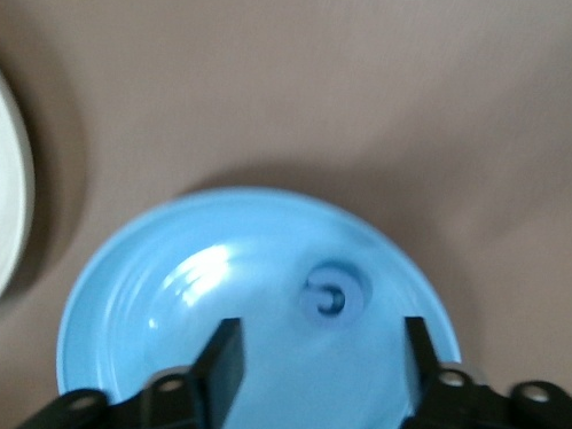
Work out how far the gripper fingertips are from the blue letter at 327,298. Answer in inches. Number only.

2.2

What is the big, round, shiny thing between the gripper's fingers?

It is a blue plate.

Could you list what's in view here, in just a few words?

Blue plate, small curved blue piece, white object's edge, black gripper fingers

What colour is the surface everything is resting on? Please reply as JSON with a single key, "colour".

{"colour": "beige"}

